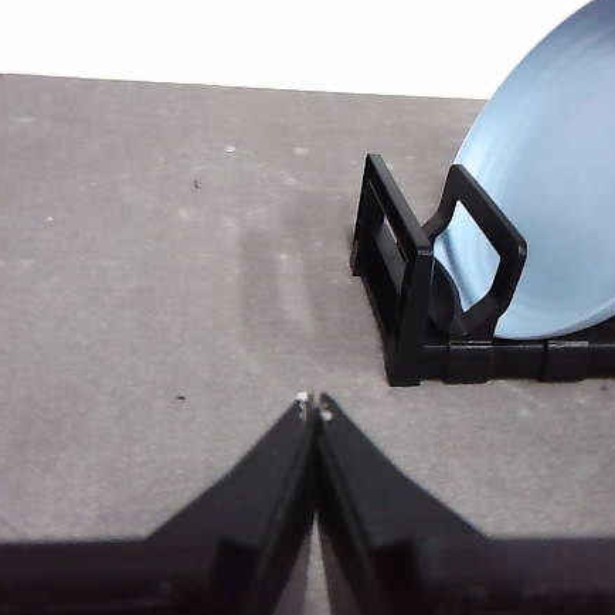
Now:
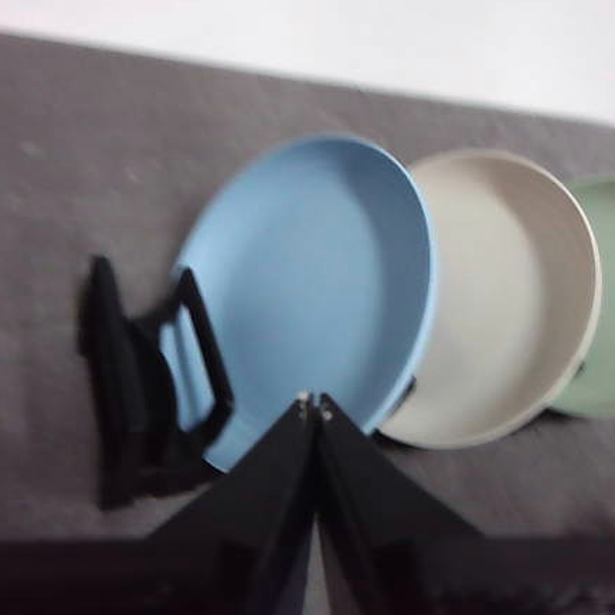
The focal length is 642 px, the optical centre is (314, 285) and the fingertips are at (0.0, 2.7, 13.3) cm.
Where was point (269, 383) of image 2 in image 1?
[557, 268]
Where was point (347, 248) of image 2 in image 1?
out of view
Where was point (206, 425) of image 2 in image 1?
[494, 291]
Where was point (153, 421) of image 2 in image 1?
[433, 307]
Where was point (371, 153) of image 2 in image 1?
out of view
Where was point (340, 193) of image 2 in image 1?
out of view
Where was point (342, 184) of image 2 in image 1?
out of view
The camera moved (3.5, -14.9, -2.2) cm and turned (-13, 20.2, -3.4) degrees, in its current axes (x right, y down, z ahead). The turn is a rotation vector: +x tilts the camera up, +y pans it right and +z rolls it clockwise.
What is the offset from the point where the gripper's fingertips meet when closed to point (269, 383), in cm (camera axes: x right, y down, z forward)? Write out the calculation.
Match in image 1: (557, 268)
Lens distortion: small
Without the rotation = (557, 268) rotated by (13, -20.2, 3.4) degrees = (327, 131)
Parallax in y = 131 − 383 = -252 px
Pixels from centre = 131 − 285 = -154 px
Depth = (focal length × move down − pixels from centre × move ahead) ÷ parallax = (642 × (-14.9) − (-154) × (-2.2)) ÷ (-252) = (-9565.8 − 338.8) ÷ (-252) = -9904.6 ÷ (-252) = 39.3 cm
Right of the camera = (x − centre x) × depth ÷ focal length = (269 − 314) × 39.3 ÷ 642 = -2.8 cm
Down from the camera = (y − centre y) × depth ÷ focal length = (383 − 285) × 39.3 ÷ 642 = 6.0 cm
Offset = (right, down, depth) − fingertips = (-2.8, 6.0, 39.3) − (0.0, 2.7, 13.3) = (-2.8, 3.3, 26.0) cm
If I closed now, would that point be between the fingertips? no
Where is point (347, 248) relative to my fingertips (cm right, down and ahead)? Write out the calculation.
Match in image 1: out of view, so can't triangulate
Estimated depth ≈ 37.9 cm
Right of the camera = (x − centre x) × depth ÷ focal length = (347 − 314) × 37.9 ÷ 642 = 1.9 cm
Down from the camera = (y − centre y) × depth ÷ focal length = (248 − 285) × 37.9 ÷ 642 = -2.2 cm
Offset = (right, down, depth) − fingertips = (1.9, -2.2, 37.9) − (0.0, 2.7, 13.3) = (1.9, -4.9, 24.6) cm
If I closed now, would that point be between the fingertips? no
